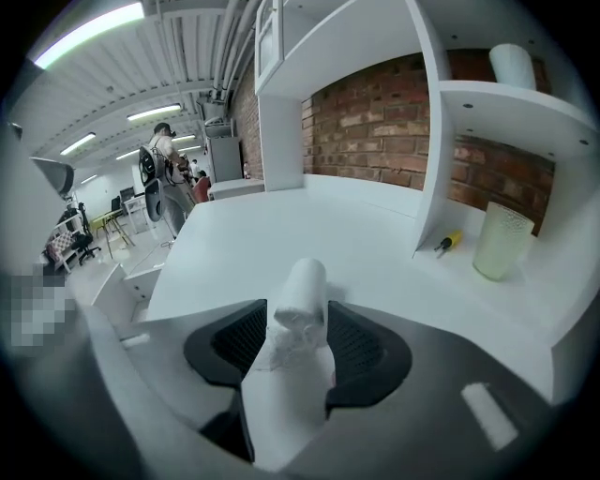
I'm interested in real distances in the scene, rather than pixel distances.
Please estimate how far point (350, 215) lies from point (259, 249). Answer in a sentence.
=> The vector from point (350, 215) to point (259, 249) has a length of 251 millimetres.
What's the length of the vector from point (350, 204) to point (270, 246)? Answer in a sentence.
=> The 3D distance between point (350, 204) and point (270, 246) comes to 336 millimetres.
How far are point (376, 272) and point (243, 156) from each other? Answer in a sentence.
=> From point (376, 272) to point (243, 156) it is 2897 millimetres.
Of point (182, 240) and point (350, 215), which one is farther from the camera? Answer in a sentence.
=> Given point (350, 215) and point (182, 240), the farther one from the lens is point (350, 215).
Estimate how far from the lens point (243, 156) is. Answer in a sentence.
=> Seen from the camera, point (243, 156) lies at a depth of 2344 millimetres.
Which of these two is further from the camera: point (350, 204), point (259, 249)? Answer in a sentence.
=> Of point (350, 204) and point (259, 249), the more remote from the camera is point (350, 204).
Is point (376, 272) nearer to the camera than point (270, 246), or the other way round? Answer in a sentence.
=> Of point (270, 246) and point (376, 272), the one in front from the camera's view is point (376, 272).
